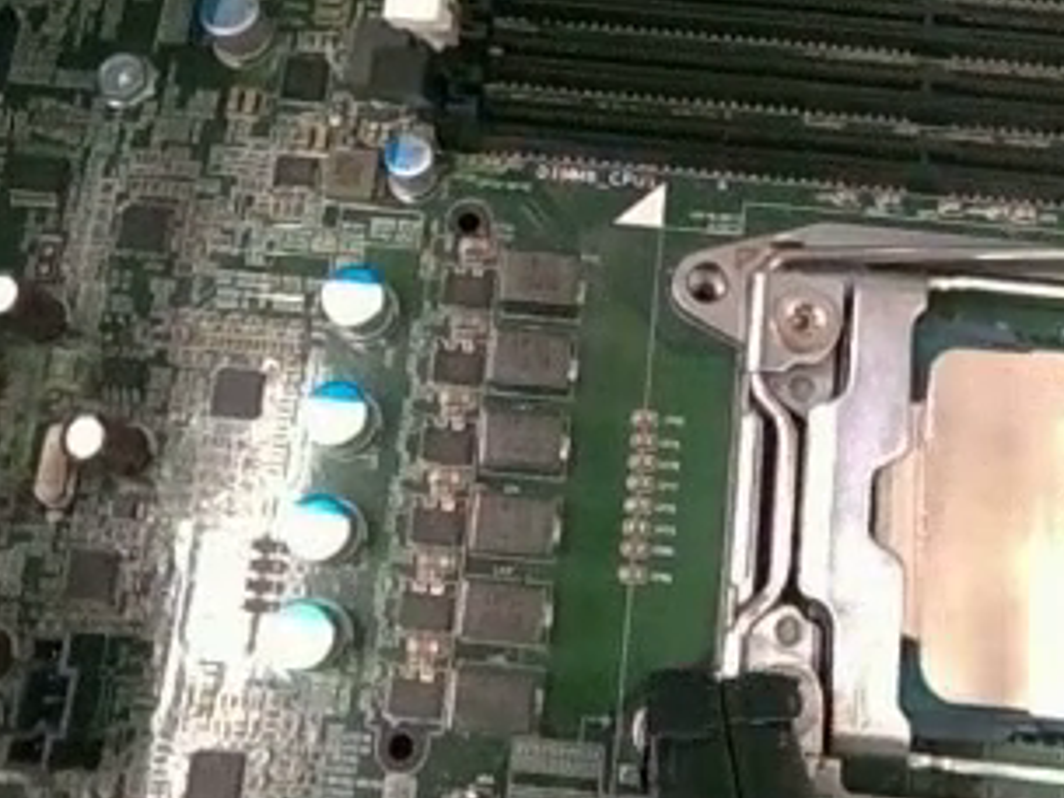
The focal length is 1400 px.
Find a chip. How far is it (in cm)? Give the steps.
Pixel: (502, 614)
Edge pixels: (460, 612), (551, 612)
Span in the image = 551 - 460 = 91 px
Actual span ≈ 1.1 cm
Distance = focal length * actual span / span in the image = 1400 * 1.1 / 91 = 16.9 cm
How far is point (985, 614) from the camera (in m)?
0.16
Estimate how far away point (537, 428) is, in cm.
17.0
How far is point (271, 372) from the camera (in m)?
0.18
